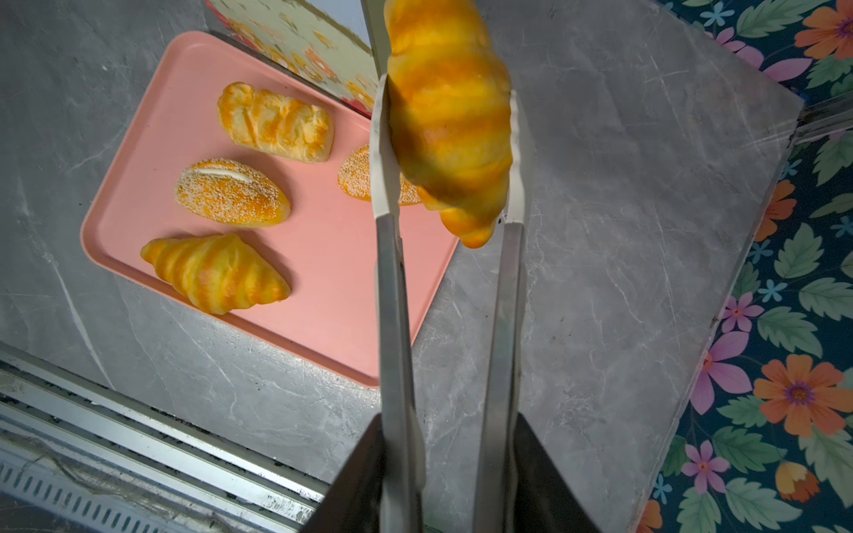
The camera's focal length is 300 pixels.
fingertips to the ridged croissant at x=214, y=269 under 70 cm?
Yes.

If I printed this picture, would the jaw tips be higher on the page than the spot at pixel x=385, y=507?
Yes.

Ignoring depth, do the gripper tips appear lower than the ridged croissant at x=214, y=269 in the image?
Yes.

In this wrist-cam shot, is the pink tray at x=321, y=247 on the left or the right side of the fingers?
left

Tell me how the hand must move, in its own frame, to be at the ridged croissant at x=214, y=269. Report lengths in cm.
left: 23.5, down: 6.0, forward: 21.0

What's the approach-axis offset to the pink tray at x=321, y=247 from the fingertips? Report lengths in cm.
26.8

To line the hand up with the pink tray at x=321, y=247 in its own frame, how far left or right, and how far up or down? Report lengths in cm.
left: 14.7, down: 6.4

